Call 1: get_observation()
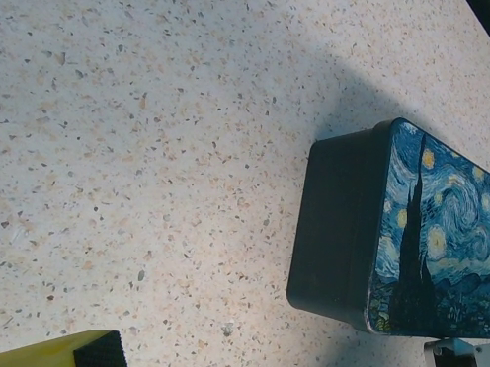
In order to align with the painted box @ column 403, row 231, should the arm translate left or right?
right

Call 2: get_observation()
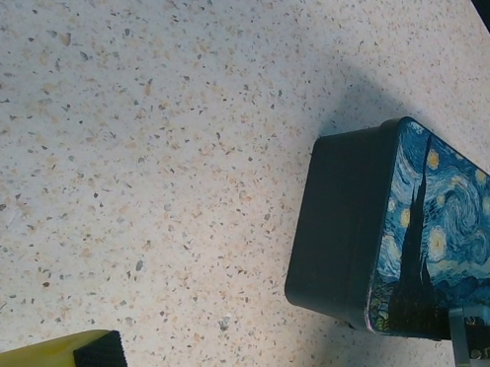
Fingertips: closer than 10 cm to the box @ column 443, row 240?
No.

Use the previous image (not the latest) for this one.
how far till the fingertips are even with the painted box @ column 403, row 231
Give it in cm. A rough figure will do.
13

